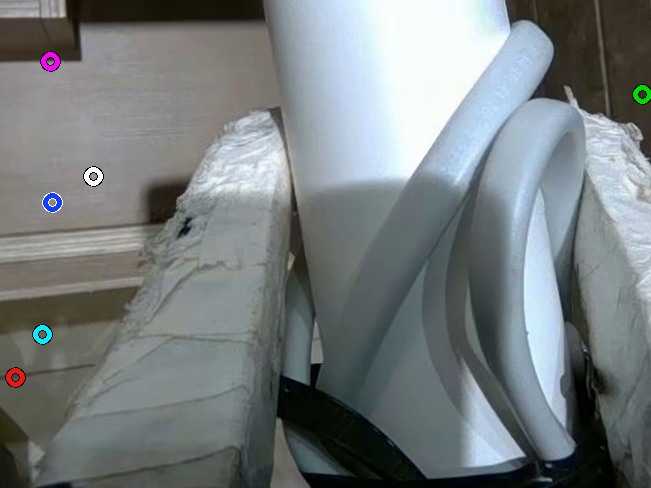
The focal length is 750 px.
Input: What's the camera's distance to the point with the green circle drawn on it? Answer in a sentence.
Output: The point with the green circle drawn on it lies at roughly 42.8 centimetres from the camera.
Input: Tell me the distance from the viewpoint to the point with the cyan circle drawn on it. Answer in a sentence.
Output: In this image, the depth of the point with the cyan circle drawn on it is roughly 93.5 centimetres.
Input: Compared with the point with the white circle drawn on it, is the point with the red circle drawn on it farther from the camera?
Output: yes
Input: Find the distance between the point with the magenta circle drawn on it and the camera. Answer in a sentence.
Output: Seen from the camera, the point with the magenta circle drawn on it lies at a depth of 65.3 centimetres.
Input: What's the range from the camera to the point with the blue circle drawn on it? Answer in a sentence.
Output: The depth at the point with the blue circle drawn on it is 65.5 centimetres.
